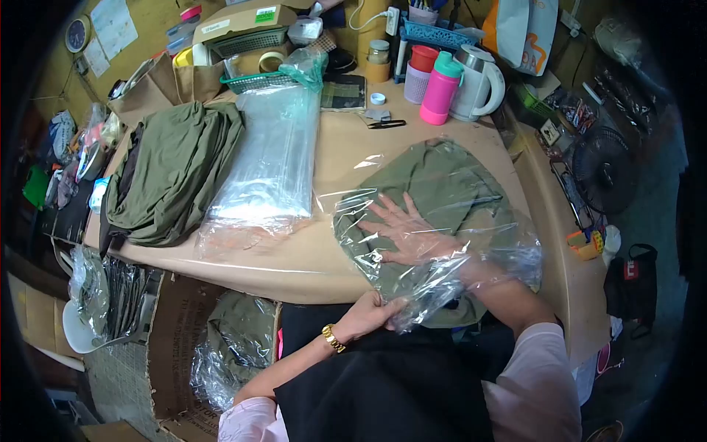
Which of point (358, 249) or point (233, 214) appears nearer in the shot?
point (358, 249)

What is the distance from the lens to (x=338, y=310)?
42.0 centimetres

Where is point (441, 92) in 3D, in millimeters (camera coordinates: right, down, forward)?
(218, -318, 445)

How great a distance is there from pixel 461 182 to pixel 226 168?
20.12 inches

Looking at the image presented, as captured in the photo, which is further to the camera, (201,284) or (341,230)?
(201,284)

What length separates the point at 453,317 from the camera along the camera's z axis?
13.06 inches

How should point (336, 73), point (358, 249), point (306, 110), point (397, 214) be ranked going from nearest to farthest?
point (358, 249), point (397, 214), point (306, 110), point (336, 73)

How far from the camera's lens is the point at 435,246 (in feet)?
1.18

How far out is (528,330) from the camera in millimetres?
222

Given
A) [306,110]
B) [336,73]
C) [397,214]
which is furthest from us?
[336,73]

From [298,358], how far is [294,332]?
5.09 inches

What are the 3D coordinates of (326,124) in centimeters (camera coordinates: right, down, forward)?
(-6.0, -25.5, 53.3)

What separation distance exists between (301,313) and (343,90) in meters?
0.60

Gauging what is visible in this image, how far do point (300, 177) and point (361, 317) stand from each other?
295 mm

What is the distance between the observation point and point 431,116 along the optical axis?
0.52 metres

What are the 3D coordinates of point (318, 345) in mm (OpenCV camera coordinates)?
(-48, 182, 305)

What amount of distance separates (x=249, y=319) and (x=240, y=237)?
0.55 meters

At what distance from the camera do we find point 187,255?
0.35 meters

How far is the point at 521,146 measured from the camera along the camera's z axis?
594mm

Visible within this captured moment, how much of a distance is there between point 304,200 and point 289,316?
9.72 inches

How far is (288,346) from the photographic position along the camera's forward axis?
41.6 cm

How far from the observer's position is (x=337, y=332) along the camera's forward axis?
0.31 m

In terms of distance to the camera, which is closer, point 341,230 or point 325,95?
point 341,230
